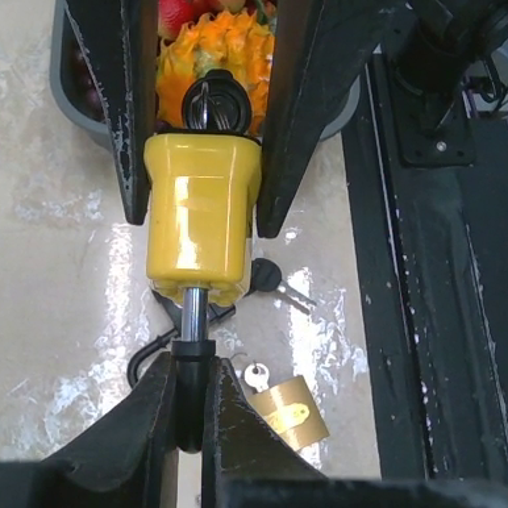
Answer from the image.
Operator: Relative to my fingertips, how far to the side is the brass padlock at pixel [286, 404]? No need to be exact.
Robot: Estimate: 6 cm to the right.
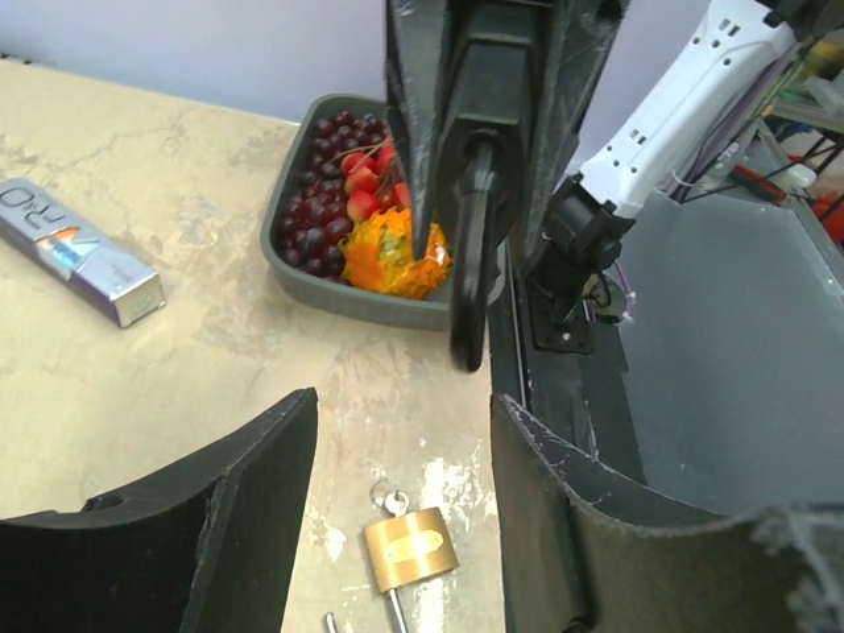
Operator: Relative to my fingertips, how far to the side is the fruit tray at pixel [314, 284]? No need to be exact.
Robot: Estimate: 10 cm to the left.
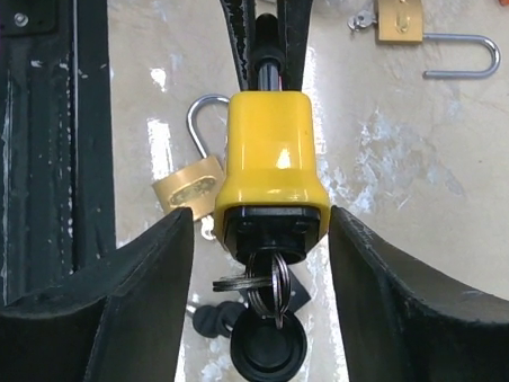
Operator: Relative to my fingertips, how far to the side is the padlock at pixel [192, 187]? No need to be exact.
Robot: Estimate: 7 cm to the left.
